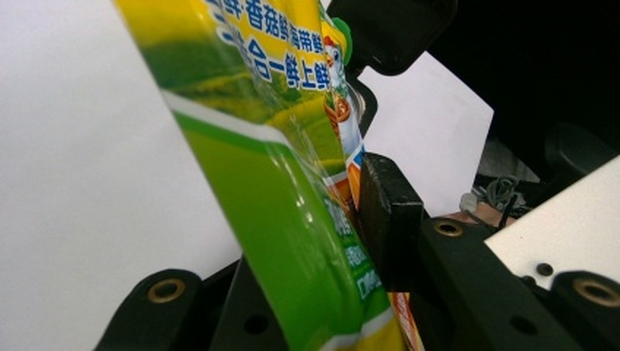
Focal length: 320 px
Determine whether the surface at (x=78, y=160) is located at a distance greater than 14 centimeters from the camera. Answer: Yes
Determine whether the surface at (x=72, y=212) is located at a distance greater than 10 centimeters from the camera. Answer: Yes
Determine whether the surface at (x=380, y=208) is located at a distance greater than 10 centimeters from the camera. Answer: No
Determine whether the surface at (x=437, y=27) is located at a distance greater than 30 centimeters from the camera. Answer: No
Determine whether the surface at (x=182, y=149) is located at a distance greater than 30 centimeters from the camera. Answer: No
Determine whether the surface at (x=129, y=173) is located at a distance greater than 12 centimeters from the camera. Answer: Yes
